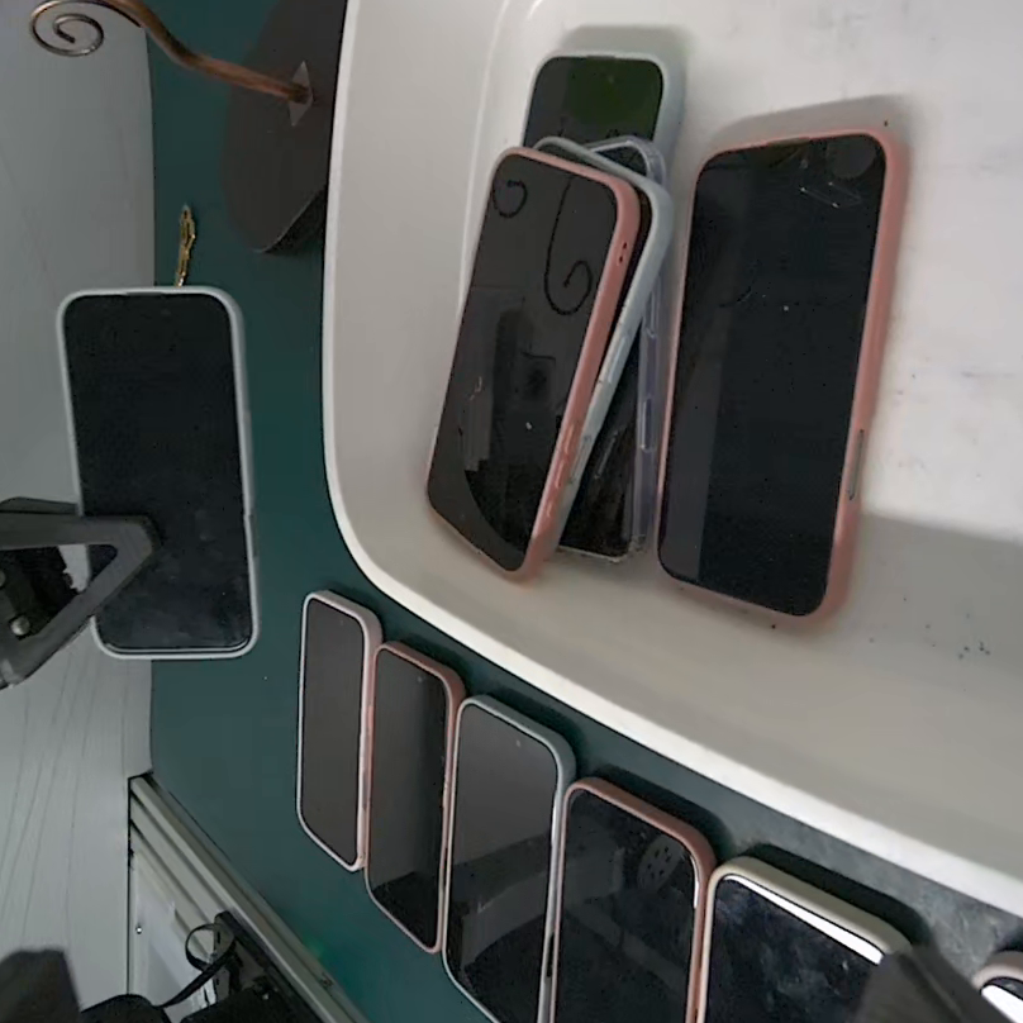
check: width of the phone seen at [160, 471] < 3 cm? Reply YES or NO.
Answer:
NO
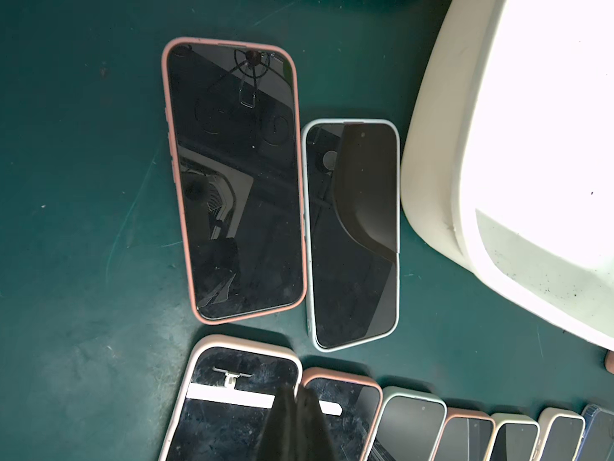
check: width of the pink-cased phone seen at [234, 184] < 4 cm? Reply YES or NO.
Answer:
NO
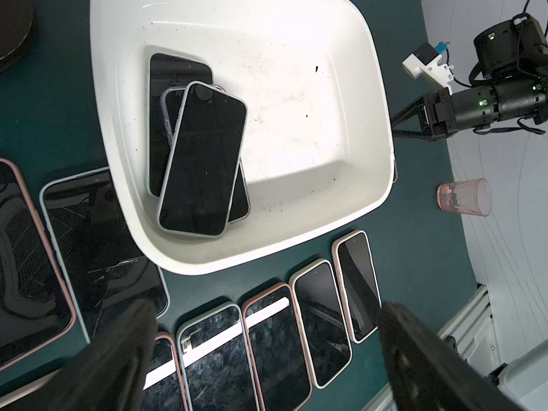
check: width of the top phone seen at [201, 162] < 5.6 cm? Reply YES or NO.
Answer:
NO
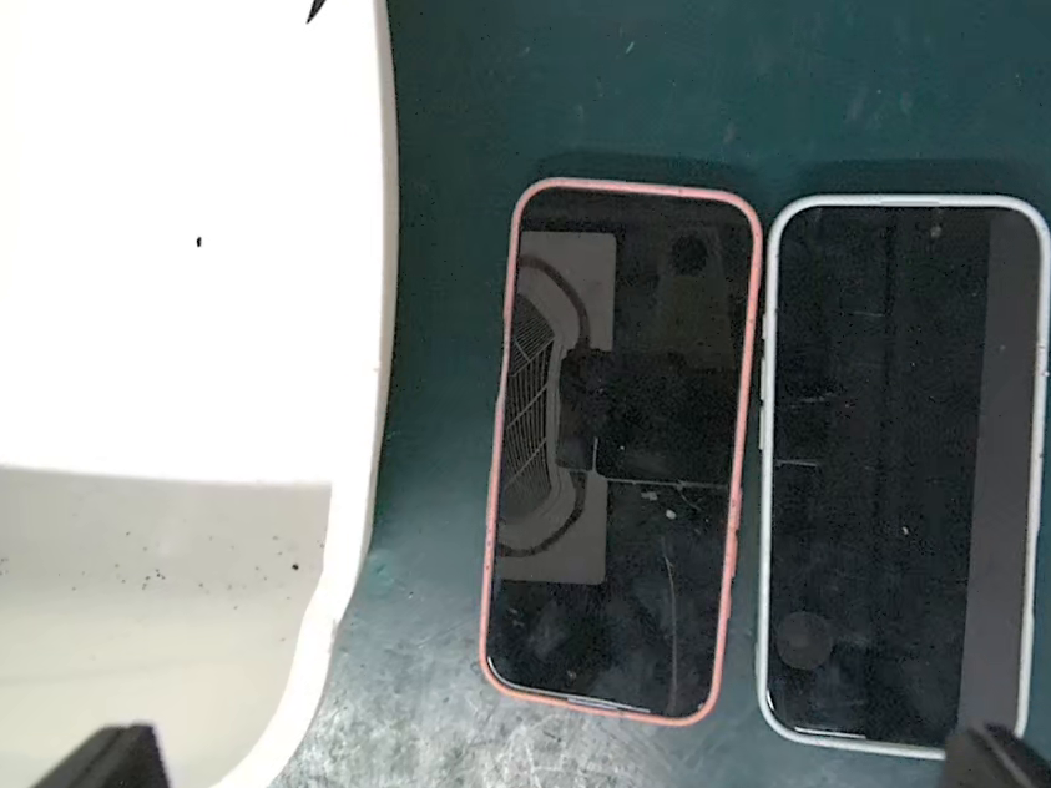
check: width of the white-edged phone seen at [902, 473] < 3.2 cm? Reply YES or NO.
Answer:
NO
